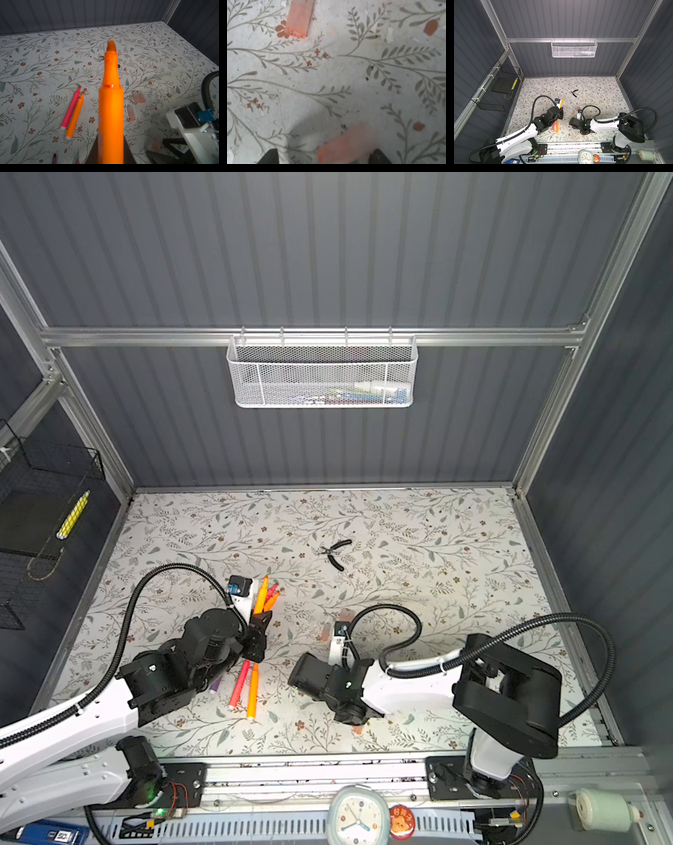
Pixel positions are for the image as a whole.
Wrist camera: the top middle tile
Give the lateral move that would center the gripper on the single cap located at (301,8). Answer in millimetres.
left: 15 mm
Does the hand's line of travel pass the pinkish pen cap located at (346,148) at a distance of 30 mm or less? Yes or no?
yes
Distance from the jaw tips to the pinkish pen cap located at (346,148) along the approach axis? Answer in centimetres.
0.6 cm
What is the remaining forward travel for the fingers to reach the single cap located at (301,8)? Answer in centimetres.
5.1 cm
